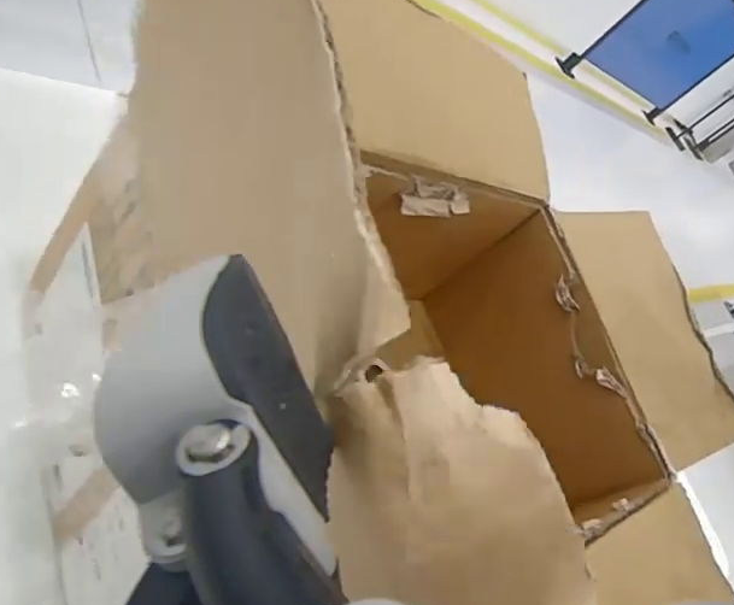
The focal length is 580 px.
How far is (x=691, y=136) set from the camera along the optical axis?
465.9 centimetres

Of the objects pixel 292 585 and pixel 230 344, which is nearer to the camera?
pixel 292 585

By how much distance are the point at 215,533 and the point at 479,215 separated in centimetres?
37.8

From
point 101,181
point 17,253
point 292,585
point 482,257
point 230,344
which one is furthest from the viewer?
point 482,257

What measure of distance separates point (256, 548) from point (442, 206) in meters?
0.337

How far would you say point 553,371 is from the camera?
17.29 inches

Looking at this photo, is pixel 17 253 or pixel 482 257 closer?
pixel 17 253

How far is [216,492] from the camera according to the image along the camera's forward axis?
81 mm

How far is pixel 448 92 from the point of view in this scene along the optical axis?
39.4 cm

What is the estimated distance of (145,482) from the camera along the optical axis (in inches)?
3.58

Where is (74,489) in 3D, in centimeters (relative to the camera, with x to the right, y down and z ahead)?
(-13.0, 8.5, 30.7)

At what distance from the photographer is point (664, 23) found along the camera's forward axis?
3186 mm

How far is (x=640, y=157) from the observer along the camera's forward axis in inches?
144.83

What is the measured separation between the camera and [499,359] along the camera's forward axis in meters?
0.481

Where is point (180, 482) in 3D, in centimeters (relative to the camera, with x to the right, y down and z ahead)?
(-2.4, 2.3, 8.5)

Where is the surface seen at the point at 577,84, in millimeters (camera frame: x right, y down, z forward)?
(1326, -1422, 3491)

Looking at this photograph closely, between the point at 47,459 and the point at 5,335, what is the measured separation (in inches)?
2.78

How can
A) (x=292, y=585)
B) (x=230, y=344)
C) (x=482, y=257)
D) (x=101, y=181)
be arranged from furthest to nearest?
(x=482, y=257) → (x=101, y=181) → (x=230, y=344) → (x=292, y=585)

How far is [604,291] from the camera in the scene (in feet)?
1.439

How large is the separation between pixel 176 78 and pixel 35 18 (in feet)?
4.098

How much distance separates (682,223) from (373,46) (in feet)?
12.604

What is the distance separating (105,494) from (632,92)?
445.2cm

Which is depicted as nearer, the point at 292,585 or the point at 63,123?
the point at 292,585
